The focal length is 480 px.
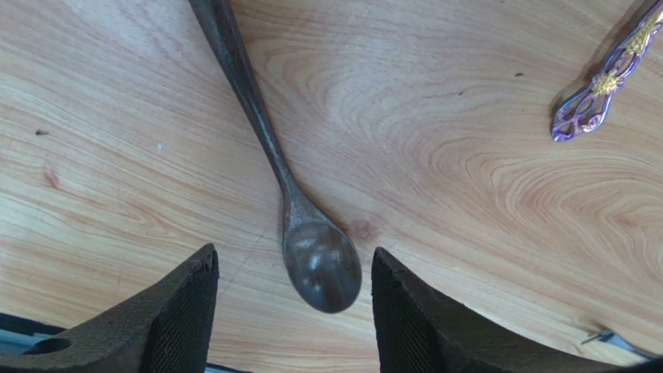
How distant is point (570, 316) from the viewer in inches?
10.81

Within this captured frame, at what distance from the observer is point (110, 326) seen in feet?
0.262

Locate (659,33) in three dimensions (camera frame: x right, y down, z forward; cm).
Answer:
(12.0, -5.6, 18.2)

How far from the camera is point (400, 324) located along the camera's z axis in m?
0.105

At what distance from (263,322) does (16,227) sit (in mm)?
124

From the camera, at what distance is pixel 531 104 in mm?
192

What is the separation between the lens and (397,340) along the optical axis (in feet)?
0.349

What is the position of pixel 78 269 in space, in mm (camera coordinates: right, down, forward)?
(-116, 38, 208)

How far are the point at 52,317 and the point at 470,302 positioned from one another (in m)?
0.214

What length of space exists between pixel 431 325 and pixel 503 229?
156 millimetres

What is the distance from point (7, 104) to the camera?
0.161 metres

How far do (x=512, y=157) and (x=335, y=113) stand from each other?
0.079 m

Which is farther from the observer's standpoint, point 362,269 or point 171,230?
point 362,269

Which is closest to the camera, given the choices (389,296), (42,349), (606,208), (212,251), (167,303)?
(42,349)

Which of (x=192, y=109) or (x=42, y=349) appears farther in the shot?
(x=192, y=109)

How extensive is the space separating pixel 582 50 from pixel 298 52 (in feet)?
0.344

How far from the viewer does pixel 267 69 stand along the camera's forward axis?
0.552 feet

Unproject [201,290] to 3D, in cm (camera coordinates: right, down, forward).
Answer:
(-3.2, 2.6, 11.5)

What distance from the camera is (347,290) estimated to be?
0.216 meters

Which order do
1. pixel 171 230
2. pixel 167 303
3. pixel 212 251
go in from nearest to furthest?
1. pixel 167 303
2. pixel 212 251
3. pixel 171 230

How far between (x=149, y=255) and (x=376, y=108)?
12.0cm

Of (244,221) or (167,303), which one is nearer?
(167,303)

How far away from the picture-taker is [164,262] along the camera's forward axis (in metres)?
0.213
